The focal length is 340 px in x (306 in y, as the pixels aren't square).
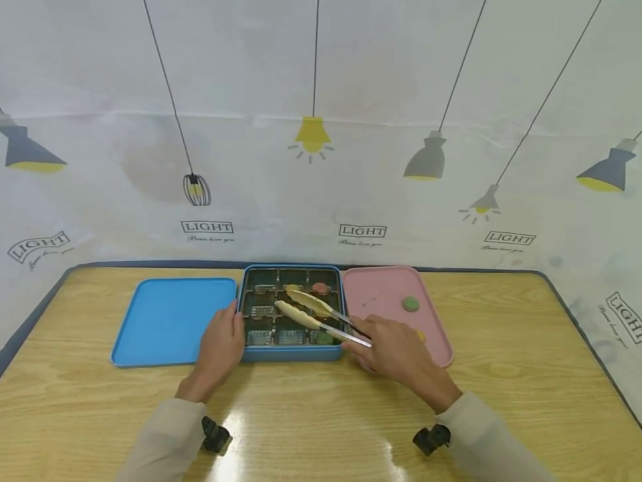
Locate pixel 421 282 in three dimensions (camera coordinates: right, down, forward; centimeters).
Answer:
(20.9, 9.6, 69.2)

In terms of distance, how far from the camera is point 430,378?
1.380 feet

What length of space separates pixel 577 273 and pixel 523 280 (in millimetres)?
104

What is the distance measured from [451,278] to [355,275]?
21.1 cm

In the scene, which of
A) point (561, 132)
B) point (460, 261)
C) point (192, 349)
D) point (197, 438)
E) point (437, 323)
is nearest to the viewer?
point (197, 438)

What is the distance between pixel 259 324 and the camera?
22.47 inches

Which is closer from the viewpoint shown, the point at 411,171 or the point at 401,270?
the point at 411,171

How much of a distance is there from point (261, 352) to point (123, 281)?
1.077ft

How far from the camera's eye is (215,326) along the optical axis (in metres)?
0.519

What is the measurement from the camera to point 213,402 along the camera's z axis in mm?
521

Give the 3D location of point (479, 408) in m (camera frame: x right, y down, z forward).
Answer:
(0.183, 0.214, 0.381)

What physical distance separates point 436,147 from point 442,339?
0.372 m

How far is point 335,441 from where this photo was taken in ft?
1.591

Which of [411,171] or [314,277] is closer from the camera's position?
[411,171]

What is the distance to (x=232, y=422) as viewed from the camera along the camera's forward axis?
49.6cm

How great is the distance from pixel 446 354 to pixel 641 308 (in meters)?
0.308

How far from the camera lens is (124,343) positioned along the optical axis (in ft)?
1.832

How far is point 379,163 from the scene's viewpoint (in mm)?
538

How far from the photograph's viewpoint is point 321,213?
2.029ft

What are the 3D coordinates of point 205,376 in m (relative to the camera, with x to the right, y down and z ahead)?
(-0.157, 0.204, 0.460)

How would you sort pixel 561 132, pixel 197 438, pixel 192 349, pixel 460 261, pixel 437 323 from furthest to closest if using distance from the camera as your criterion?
pixel 460 261 > pixel 437 323 > pixel 192 349 > pixel 561 132 > pixel 197 438

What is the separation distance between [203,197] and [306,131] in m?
0.224

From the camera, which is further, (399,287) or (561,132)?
(399,287)
